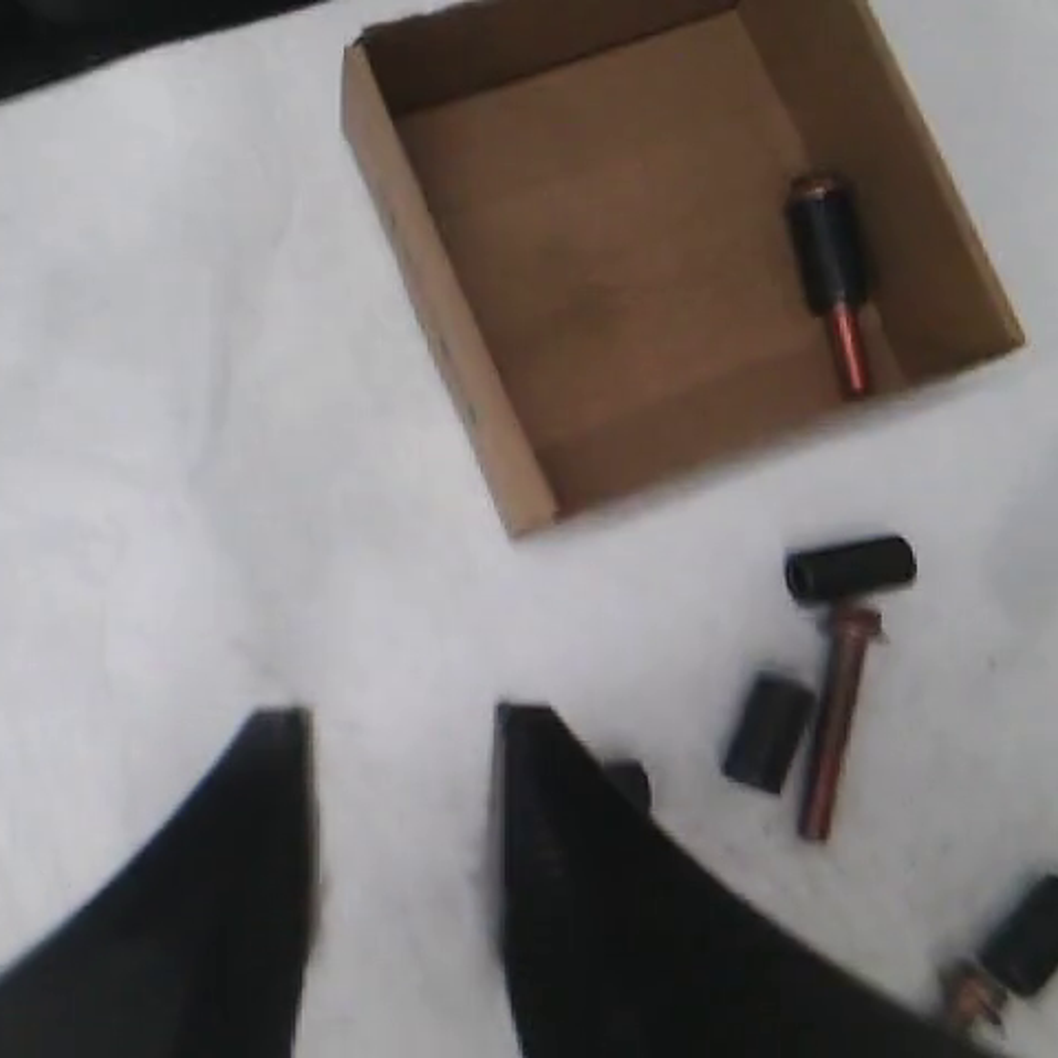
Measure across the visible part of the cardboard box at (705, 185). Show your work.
Real size ≈ 15.5 cm
Opposite edges: (410, 298), (915, 106)
Size in pixels = √((915 − 410)² + (298 − 106)²) = 540 px
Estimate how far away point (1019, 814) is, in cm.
33.9
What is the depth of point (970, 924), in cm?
33.3
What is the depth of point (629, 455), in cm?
34.8
